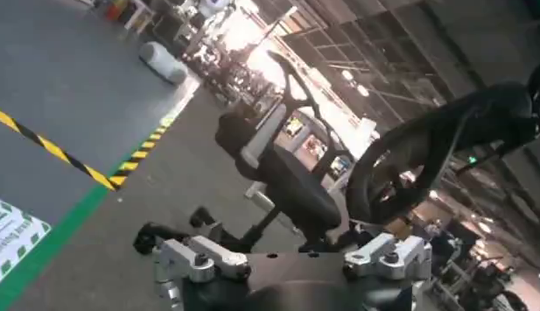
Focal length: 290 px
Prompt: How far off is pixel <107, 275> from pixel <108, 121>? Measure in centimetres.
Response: About 108.4 cm, straight-line.

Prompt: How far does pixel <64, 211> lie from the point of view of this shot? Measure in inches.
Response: It's roughly 34.9 in from the lens.

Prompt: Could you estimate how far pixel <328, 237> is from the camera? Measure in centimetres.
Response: Roughly 90.8 cm from the viewpoint.

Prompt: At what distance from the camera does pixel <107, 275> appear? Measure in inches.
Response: It's about 31.9 in away.

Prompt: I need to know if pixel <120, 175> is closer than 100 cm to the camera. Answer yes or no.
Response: No

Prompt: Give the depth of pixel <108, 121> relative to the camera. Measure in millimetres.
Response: About 1640 mm.

